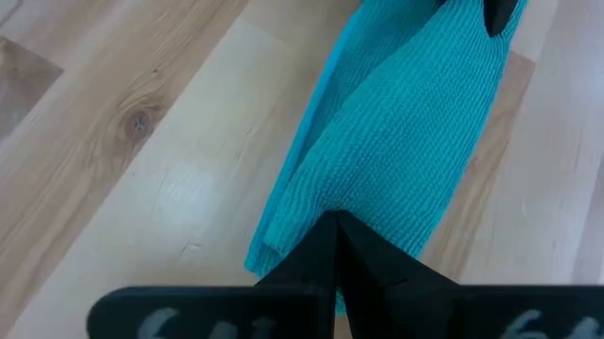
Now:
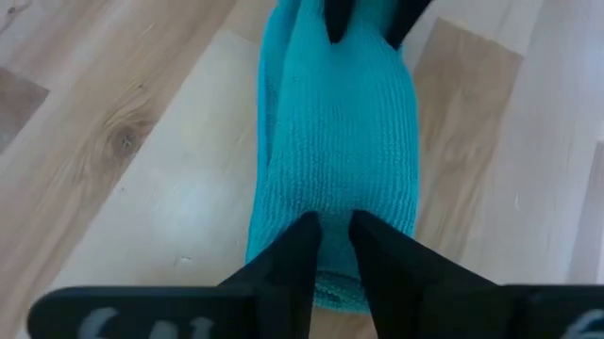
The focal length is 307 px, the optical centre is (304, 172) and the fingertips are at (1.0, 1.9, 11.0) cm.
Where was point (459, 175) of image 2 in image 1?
[469, 175]
